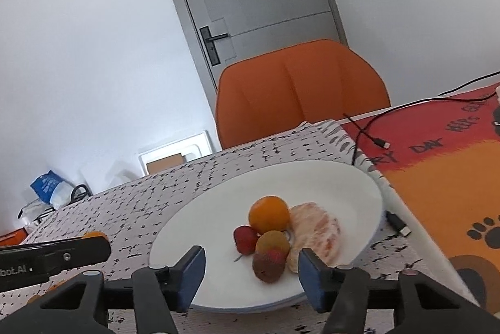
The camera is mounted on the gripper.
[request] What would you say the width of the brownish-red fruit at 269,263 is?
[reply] 1.0 inches
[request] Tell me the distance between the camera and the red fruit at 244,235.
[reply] 10.1 inches
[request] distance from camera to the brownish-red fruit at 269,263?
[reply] 8.5 inches
